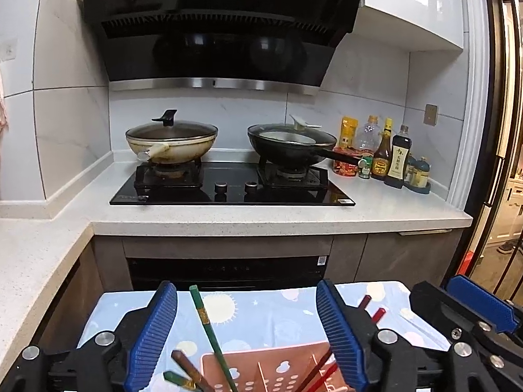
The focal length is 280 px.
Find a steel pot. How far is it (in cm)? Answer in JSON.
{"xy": [173, 142], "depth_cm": 78.1}
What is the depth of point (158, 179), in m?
0.885
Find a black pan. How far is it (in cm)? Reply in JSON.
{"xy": [289, 147], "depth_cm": 84.6}
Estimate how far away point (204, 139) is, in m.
0.839
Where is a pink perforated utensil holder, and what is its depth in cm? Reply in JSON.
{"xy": [270, 373], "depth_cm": 27.8}
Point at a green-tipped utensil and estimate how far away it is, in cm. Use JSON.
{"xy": [193, 288], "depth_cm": 22.5}
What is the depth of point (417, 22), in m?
0.662
